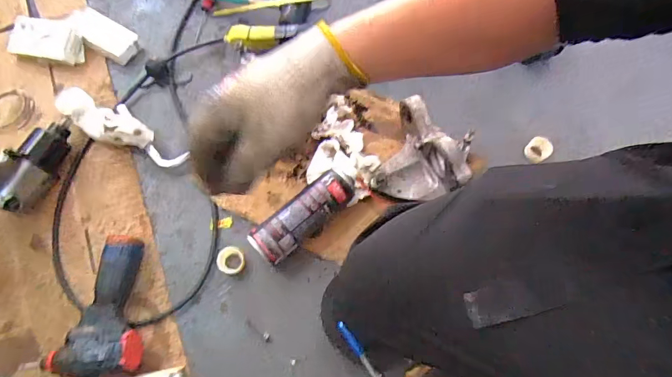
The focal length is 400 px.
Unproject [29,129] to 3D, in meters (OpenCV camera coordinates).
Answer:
(-0.563, -0.109, 0.752)

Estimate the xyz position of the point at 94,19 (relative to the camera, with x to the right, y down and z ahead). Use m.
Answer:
(-0.467, -0.327, 0.789)

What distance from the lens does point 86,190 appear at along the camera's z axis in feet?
2.29

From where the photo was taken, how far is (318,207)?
0.63 meters

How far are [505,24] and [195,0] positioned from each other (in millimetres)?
714

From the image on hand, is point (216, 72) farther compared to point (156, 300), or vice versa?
point (216, 72)

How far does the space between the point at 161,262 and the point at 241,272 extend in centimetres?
13.0

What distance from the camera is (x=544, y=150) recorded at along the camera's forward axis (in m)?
0.74

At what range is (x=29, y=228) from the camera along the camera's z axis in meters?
0.67

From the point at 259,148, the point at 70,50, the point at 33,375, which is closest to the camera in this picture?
the point at 259,148

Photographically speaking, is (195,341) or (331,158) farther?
(331,158)

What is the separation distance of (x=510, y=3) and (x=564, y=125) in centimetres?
53.5

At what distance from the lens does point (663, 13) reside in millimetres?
280

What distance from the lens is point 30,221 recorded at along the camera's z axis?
2.214 feet

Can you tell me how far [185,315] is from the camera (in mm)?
633

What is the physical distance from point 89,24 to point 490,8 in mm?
778

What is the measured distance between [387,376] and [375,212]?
0.26 meters

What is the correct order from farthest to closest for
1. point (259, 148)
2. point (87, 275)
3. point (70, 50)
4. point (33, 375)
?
point (70, 50), point (87, 275), point (33, 375), point (259, 148)

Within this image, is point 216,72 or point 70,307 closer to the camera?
point 70,307

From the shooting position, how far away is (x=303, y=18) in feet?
2.75

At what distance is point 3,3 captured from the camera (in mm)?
831

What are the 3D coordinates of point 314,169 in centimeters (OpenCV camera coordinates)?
(-3.7, -3.3, 71.7)

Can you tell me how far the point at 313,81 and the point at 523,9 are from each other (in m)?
0.17
